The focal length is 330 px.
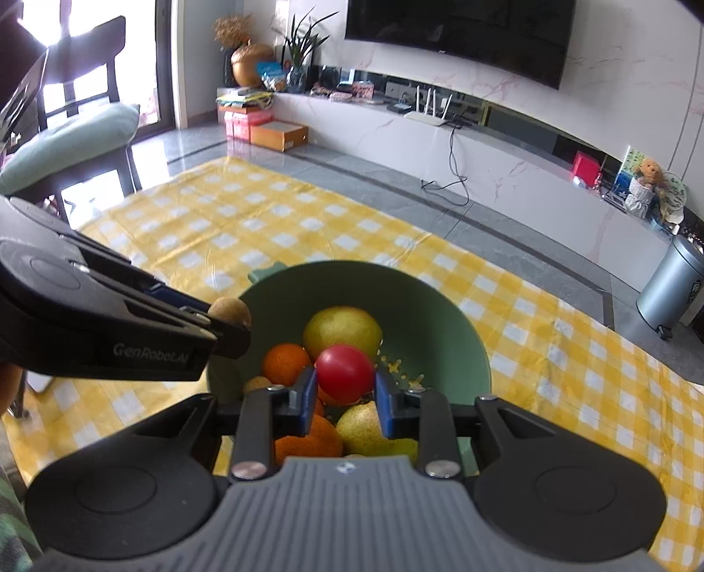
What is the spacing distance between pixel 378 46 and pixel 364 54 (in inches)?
4.39

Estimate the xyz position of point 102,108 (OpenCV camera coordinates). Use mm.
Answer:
(-760, -585, 686)

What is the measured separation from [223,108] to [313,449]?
2.307 meters

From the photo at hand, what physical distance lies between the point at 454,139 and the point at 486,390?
4.924 feet

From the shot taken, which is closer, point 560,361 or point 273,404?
point 273,404

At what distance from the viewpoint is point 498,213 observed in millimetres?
1455

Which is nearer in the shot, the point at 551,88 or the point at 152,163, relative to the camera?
the point at 551,88

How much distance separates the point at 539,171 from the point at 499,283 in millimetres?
1187

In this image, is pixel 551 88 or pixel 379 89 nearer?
pixel 551 88

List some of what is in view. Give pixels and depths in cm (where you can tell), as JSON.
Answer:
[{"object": "bowl", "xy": [423, 308], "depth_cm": 27.8}, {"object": "brown fruit", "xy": [229, 310], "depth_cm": 18.0}, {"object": "cushion", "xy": [66, 145]}, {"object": "red tomato", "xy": [344, 368]}]

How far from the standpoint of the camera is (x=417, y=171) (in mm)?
1597

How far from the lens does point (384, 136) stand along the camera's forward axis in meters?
1.586

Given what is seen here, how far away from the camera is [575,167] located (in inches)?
48.99

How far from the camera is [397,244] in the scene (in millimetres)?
451

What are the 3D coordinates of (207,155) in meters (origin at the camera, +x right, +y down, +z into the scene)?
(-0.839, -0.845, 1.730)

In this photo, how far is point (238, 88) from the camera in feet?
6.214

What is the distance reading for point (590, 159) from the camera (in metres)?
1.196

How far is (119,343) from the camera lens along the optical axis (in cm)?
7.6
